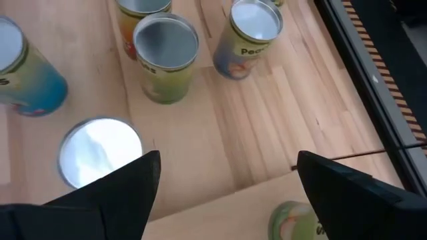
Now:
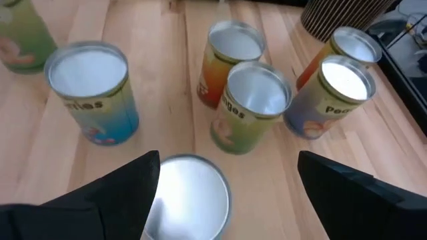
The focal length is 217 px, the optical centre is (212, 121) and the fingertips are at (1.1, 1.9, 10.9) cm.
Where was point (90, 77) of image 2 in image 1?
out of view
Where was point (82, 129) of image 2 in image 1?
[6, 104]
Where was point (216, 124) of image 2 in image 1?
[141, 79]
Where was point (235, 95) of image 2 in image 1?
[141, 53]
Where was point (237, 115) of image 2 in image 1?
[149, 70]
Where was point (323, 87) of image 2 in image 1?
[234, 31]
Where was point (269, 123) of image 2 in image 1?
[184, 73]
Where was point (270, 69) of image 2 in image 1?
[176, 18]
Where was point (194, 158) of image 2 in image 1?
[110, 119]
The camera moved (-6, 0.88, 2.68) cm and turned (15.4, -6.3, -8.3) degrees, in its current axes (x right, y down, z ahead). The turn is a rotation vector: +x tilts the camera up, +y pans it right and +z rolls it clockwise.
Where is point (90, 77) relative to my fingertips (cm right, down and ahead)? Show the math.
In image 1: out of view, so can't triangulate
Depth by eye ≈ 18.7 cm
Right of the camera = (x − centre x) × depth / focal length = (90 − 212) × 18.7 / 217 = -10.5 cm
Down from the camera = (y − centre y) × depth / focal length = (77 − 121) × 18.7 / 217 = -3.8 cm
From the fingertips = (right, down, depth) − fingertips = (-10.5, -3.8, 18.7) − (1.1, 1.9, 10.9) = (-11.6, -5.7, 7.8) cm
Between the fingers? no
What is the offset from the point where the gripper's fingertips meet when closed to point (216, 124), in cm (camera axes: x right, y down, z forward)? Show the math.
In image 1: (141, 79)
Lens distortion: small
Without the rotation = (141, 79) rotated by (-15.4, 6.3, 8.3) degrees = (170, 130)
Parallax in x = 170 − 216 = -46 px
Pixels from centre = 170 − 212 = -42 px
Depth = (focal length × move right − pixels from centre × move ahead) / parallax = (217 × (-6) − (-42) × 2.68) / (-46) = (-1302 − (-112.56)) / (-46) = -1189.44 / (-46) = 25.9 cm
Right of the camera = (x − centre x) × depth / focal length = (216 − 212) × 25.9 / 217 = 0.5 cm
Down from the camera = (y − centre y) × depth / focal length = (124 − 121) × 25.9 / 217 = 0.4 cm
From the fingertips = (right, down, depth) − fingertips = (0.5, 0.4, 25.9) − (1.1, 1.9, 10.9) = (-0.6, -1.5, 15.0) cm
Between the fingers? no
